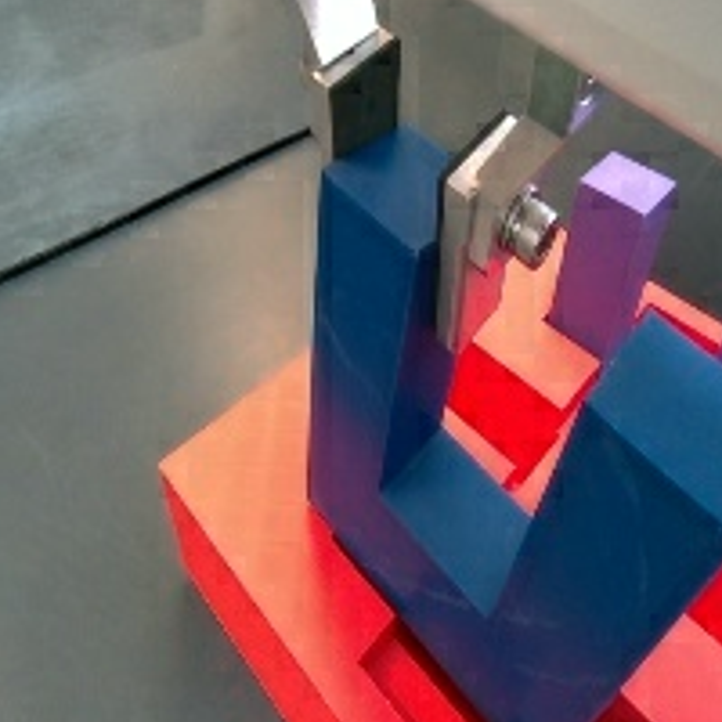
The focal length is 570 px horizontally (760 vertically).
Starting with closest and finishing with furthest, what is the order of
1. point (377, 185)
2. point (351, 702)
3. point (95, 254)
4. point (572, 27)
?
point (572, 27) → point (377, 185) → point (351, 702) → point (95, 254)

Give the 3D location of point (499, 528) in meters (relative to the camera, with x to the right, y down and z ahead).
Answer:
(0.040, 0.036, 0.161)

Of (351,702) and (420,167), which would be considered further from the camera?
(351,702)

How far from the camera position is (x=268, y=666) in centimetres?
19.7

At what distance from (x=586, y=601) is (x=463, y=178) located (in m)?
0.072

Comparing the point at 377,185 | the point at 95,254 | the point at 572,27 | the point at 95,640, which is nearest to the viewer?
the point at 572,27

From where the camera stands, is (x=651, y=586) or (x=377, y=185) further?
(x=377, y=185)

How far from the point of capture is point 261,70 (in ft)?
1.574

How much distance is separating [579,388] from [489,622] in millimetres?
119

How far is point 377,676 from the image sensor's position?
174mm

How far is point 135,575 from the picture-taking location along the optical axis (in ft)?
0.802

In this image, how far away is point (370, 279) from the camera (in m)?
0.134

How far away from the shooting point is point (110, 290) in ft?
1.188

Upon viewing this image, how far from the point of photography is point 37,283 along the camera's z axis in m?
0.364

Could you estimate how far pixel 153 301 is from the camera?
0.357m

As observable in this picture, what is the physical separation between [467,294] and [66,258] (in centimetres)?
33.9

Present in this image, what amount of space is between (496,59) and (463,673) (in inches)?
13.70

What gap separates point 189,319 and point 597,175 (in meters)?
0.236

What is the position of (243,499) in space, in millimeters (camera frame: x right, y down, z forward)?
(-42, 37, 202)

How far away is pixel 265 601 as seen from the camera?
0.179m

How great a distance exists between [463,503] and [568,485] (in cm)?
5.5

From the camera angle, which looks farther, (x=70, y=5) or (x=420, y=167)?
(x=70, y=5)

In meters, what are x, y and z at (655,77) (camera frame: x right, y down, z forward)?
(0.036, -0.026, 0.067)
